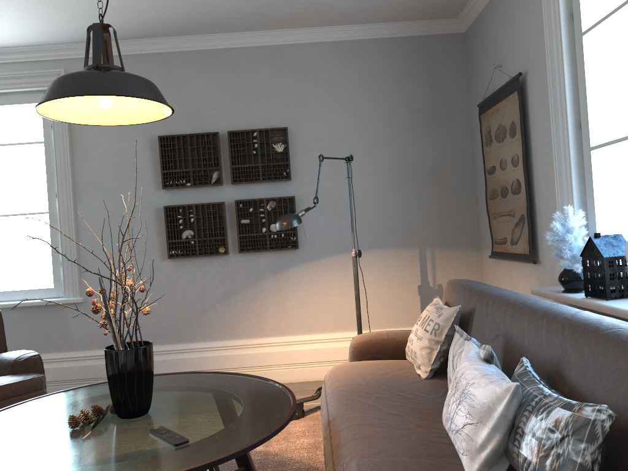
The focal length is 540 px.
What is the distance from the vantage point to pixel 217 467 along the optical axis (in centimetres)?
181

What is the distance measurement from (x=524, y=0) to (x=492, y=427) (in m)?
2.64

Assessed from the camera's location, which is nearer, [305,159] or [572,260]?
[572,260]

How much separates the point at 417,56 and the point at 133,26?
217 centimetres

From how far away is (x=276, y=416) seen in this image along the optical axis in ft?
6.47

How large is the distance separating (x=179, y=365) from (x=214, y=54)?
245 cm

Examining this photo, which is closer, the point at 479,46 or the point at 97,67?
the point at 97,67

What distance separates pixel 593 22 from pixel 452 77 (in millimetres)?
1792

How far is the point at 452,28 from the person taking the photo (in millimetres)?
4274

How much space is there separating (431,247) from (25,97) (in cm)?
342

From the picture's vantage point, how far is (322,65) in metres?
4.29

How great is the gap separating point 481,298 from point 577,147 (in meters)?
0.95

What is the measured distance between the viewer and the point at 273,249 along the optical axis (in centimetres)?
422

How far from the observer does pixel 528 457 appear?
1.37 meters

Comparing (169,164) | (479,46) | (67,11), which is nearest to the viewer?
(67,11)

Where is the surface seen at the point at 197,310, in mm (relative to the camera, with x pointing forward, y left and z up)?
(4270, 917, -613)

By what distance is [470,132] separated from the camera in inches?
169

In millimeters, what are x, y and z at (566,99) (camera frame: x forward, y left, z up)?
(2734, -1272, 668)

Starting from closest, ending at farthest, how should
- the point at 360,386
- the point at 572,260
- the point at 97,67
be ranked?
1. the point at 97,67
2. the point at 360,386
3. the point at 572,260

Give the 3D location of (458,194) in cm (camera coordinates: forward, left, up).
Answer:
(430, -114, 30)

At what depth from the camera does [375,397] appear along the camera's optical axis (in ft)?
7.41

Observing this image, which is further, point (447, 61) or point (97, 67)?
point (447, 61)

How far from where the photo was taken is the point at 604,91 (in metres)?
2.49
